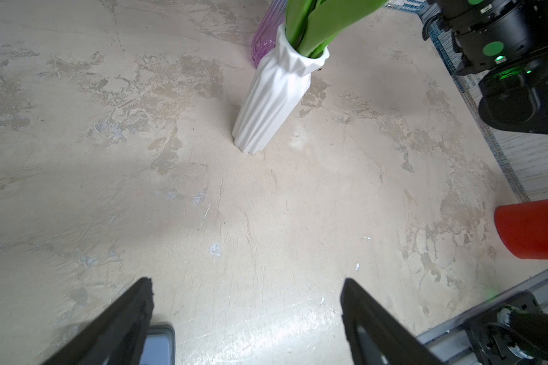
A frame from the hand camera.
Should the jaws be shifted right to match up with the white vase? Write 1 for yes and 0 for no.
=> 1
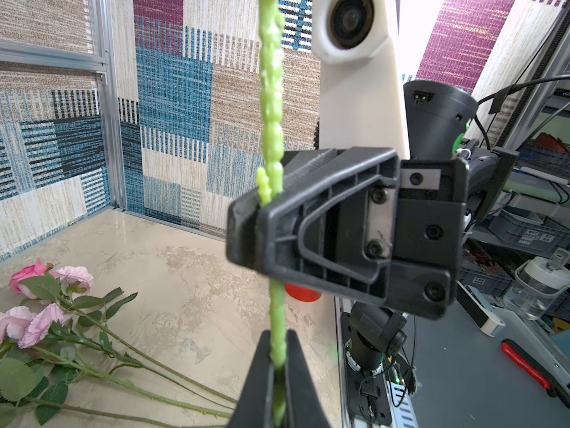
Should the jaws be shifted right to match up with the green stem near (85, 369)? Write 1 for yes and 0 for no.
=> 0
